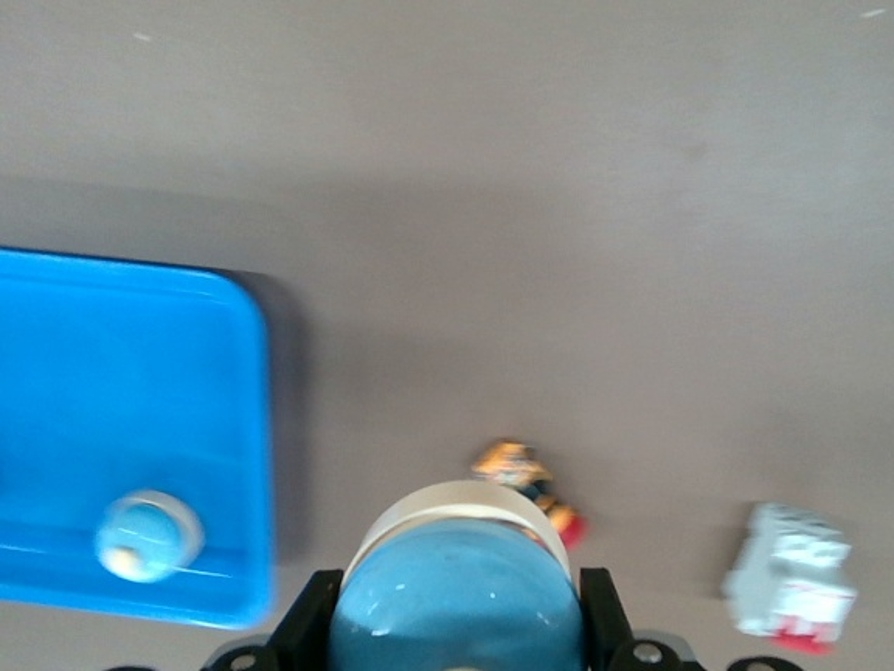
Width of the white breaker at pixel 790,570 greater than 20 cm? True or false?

false

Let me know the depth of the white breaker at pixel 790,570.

35.8 cm

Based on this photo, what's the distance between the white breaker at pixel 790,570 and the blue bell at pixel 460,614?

30.9 cm

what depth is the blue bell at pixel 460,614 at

11.8 cm

